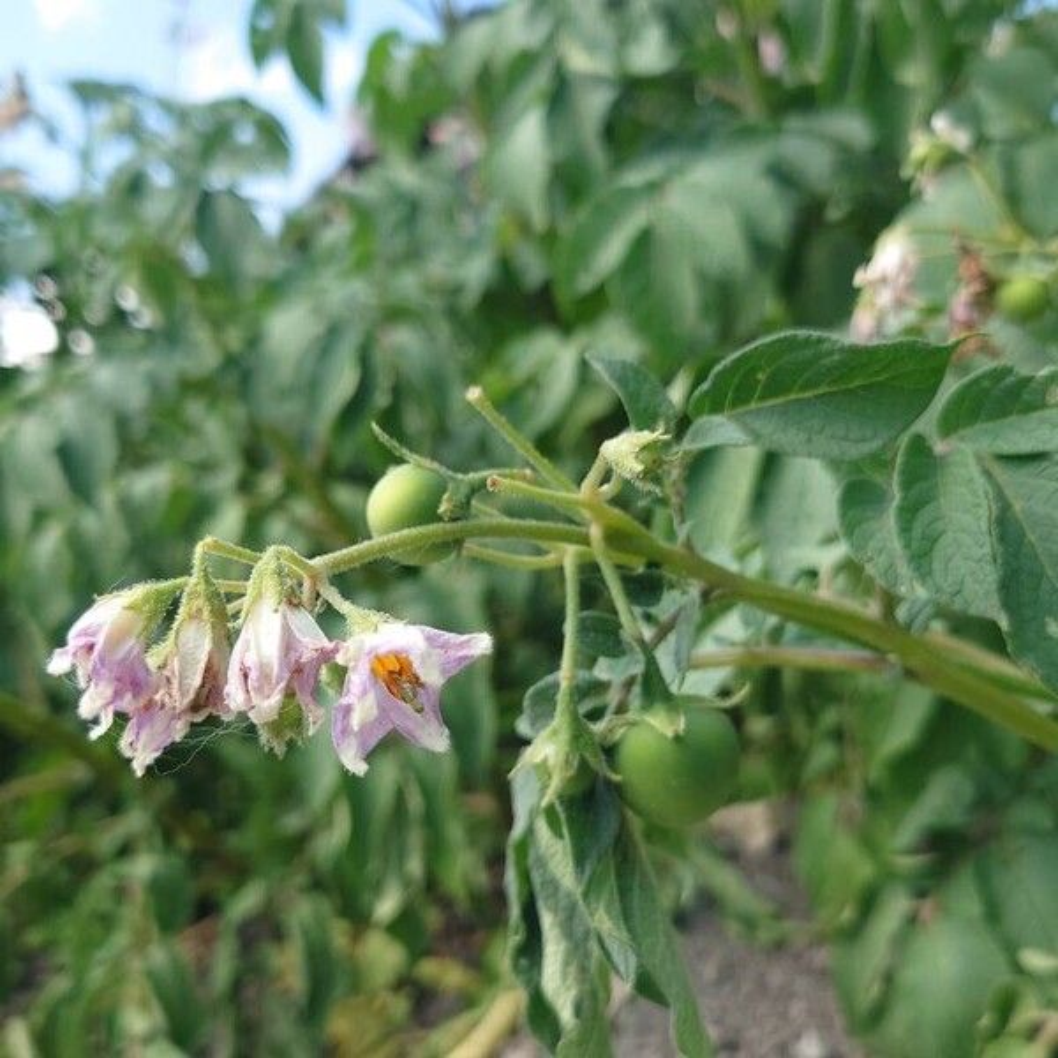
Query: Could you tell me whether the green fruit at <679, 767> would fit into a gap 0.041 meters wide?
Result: Yes
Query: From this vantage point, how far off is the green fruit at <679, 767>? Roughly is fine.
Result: I'd say 0.34 meters.
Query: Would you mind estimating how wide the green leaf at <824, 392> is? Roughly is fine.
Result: Probably around 0.02 meters.
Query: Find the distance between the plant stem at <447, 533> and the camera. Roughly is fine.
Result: The camera is 0.32 meters from the plant stem at <447, 533>.
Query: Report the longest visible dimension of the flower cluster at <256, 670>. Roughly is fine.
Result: I'd guess 0.07 meters.
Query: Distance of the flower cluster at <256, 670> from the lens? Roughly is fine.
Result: Estimated at 0.30 meters.
